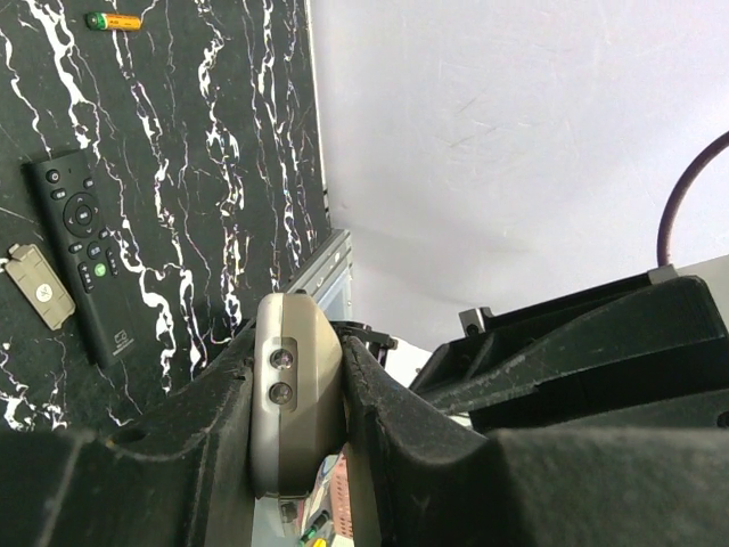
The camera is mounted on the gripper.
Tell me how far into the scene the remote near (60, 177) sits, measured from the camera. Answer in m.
The camera is 0.30 meters from the remote near (60, 177).

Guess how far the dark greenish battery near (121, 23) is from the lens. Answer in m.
The depth is 0.34 meters.

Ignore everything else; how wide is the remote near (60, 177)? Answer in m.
About 0.04 meters.

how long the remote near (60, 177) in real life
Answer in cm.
15 centimeters end to end.

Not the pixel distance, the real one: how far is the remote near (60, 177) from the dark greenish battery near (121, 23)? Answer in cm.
Best guess: 13 centimeters.

